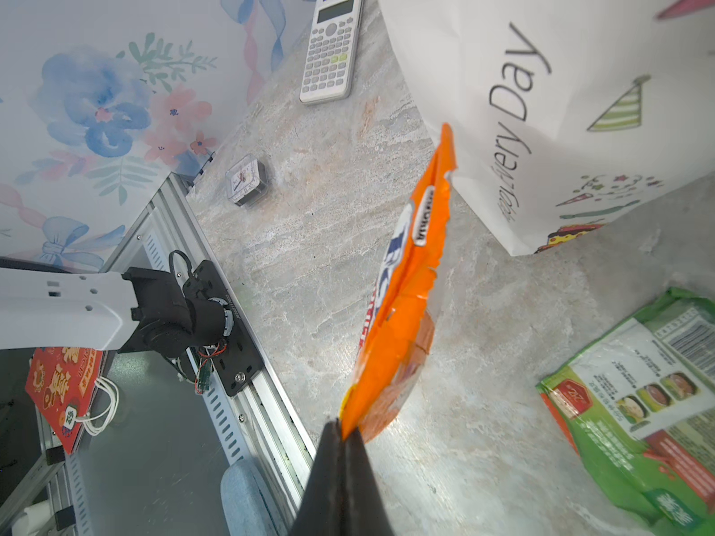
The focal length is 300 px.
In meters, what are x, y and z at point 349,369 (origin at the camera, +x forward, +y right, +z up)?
(0.354, -0.012, -0.112)

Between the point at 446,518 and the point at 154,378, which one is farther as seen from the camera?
the point at 154,378

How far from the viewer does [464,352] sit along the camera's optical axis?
308 millimetres

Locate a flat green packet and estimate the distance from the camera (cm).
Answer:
[679, 394], 23.7 cm

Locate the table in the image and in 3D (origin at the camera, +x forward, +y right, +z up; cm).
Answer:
(308, 232), at (41.0, -7.0, 4.5)

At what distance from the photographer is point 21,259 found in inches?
20.09

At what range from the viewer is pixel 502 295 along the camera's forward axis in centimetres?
30.3

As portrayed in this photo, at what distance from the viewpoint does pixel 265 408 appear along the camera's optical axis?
39.3 centimetres

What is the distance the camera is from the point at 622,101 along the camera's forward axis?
4.42 inches

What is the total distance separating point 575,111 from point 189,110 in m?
0.580

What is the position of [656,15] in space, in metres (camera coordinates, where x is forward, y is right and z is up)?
(0.086, 0.081, 0.064)

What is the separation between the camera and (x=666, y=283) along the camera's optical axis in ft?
0.844

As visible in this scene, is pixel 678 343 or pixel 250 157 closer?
pixel 678 343

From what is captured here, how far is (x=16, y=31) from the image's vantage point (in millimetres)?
335

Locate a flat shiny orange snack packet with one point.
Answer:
[405, 297]

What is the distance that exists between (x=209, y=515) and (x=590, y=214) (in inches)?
20.92

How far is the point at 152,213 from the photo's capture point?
567 mm

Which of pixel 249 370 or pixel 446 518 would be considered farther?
pixel 249 370

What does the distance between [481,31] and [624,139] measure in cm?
7.1

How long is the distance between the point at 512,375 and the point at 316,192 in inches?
12.14
